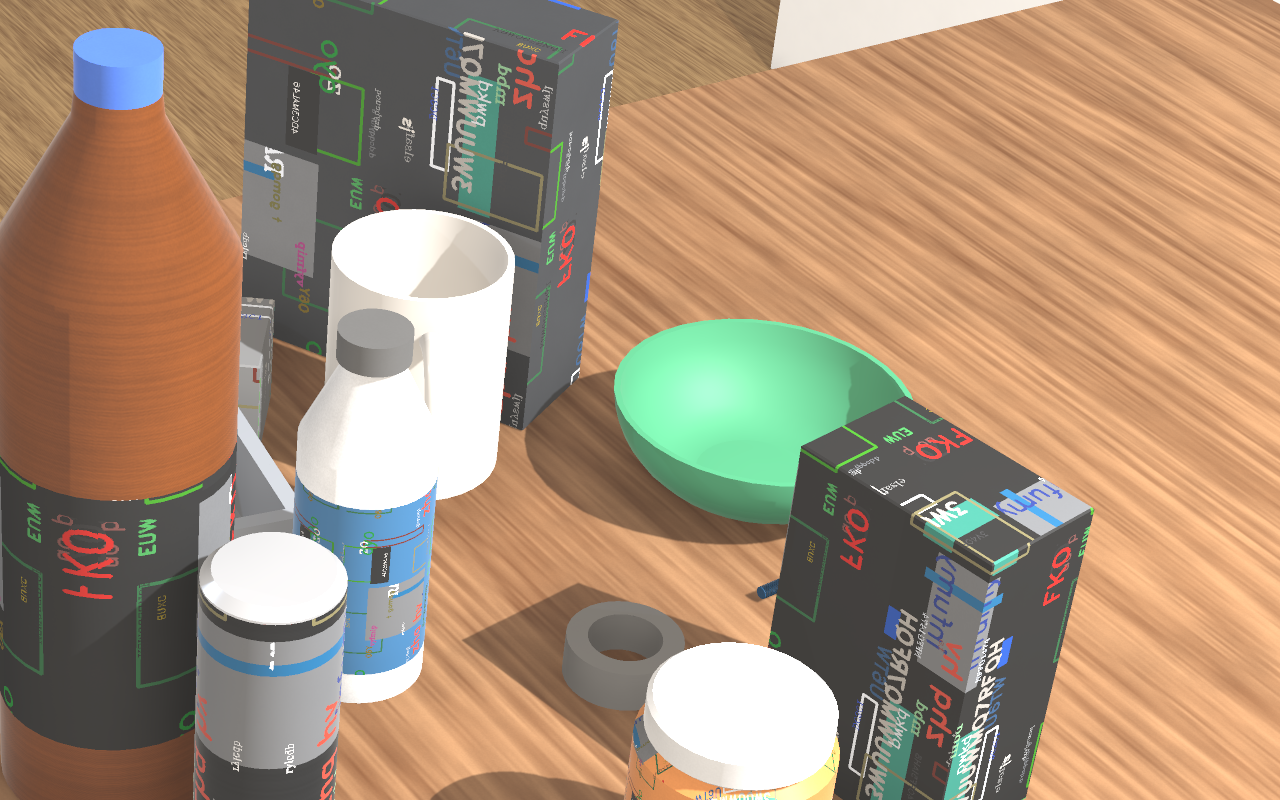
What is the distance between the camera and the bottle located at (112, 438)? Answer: 38.3 inches
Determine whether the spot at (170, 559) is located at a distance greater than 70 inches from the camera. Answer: no
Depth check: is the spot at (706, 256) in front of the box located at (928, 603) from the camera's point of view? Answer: no
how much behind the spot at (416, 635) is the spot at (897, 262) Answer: 14.2 inches
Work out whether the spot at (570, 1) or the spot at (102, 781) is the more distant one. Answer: the spot at (570, 1)
